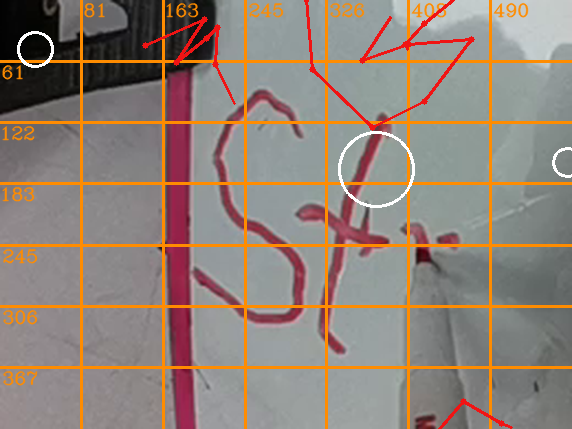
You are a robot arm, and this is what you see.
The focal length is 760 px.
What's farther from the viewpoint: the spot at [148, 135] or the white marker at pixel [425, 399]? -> The spot at [148, 135].
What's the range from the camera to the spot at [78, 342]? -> Approximately 356 millimetres.
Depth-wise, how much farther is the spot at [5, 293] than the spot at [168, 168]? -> Approximately 211 millimetres.
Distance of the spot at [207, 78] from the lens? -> Approximately 156 millimetres.
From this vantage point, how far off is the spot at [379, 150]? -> Approximately 143 millimetres.
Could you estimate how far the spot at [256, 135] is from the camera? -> Approximately 155 millimetres.
